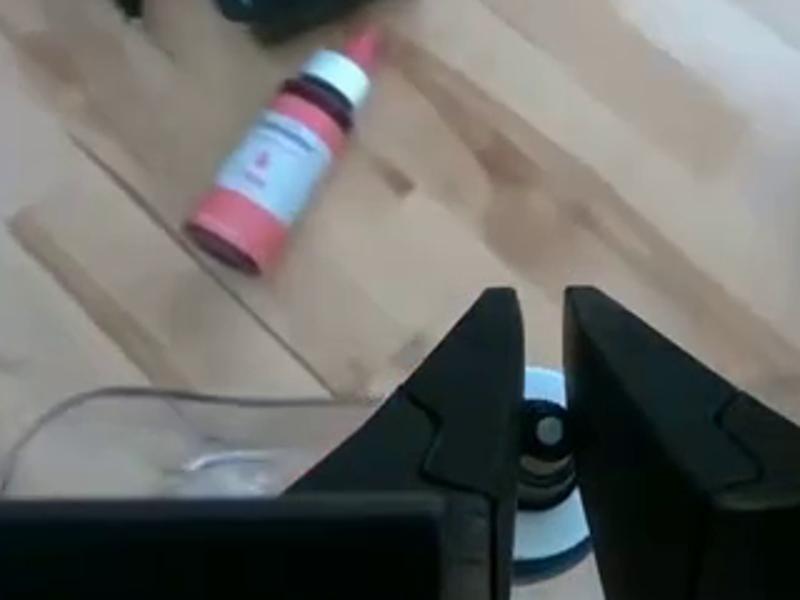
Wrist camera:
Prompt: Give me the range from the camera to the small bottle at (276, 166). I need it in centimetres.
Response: 31.9 cm

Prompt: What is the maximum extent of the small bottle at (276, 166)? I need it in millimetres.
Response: 113 mm

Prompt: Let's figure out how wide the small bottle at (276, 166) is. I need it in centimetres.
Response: 3.4 cm

